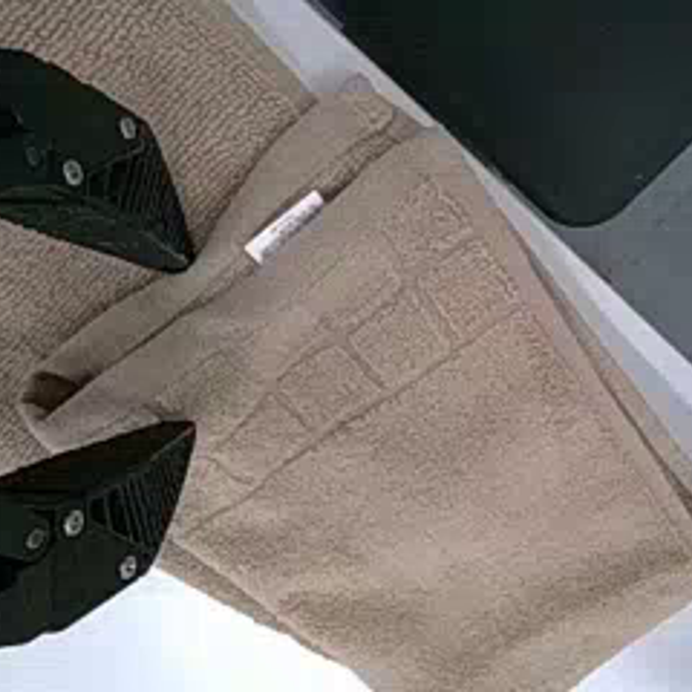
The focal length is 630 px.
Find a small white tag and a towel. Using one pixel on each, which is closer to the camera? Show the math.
Small white tag: at (284, 229), depth ≈ 19.4 cm
Towel: at (465, 520), depth ≈ 26.0 cm
Compare the depths: 19.4 < 26.0
Closer to the camera: small white tag
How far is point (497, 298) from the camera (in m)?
0.21
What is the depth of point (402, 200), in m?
0.19
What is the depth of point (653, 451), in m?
0.26
